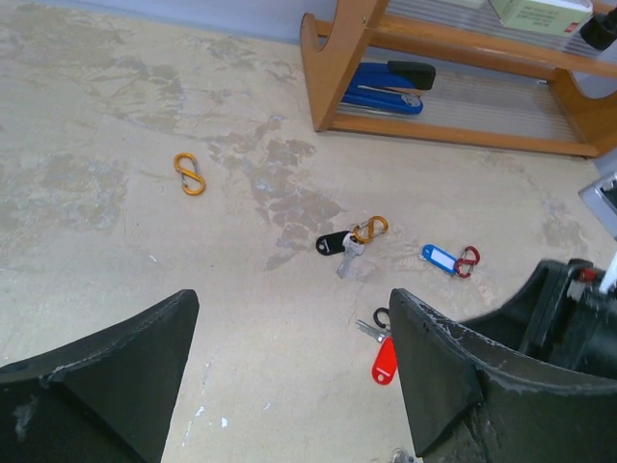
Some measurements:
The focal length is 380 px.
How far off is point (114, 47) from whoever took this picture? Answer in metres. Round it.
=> 0.44 m
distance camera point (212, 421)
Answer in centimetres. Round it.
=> 30 cm
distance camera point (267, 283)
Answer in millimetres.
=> 369 mm
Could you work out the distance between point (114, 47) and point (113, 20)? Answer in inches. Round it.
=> 2 in
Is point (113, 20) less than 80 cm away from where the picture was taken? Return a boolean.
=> true
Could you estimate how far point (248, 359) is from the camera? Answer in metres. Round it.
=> 0.33 m
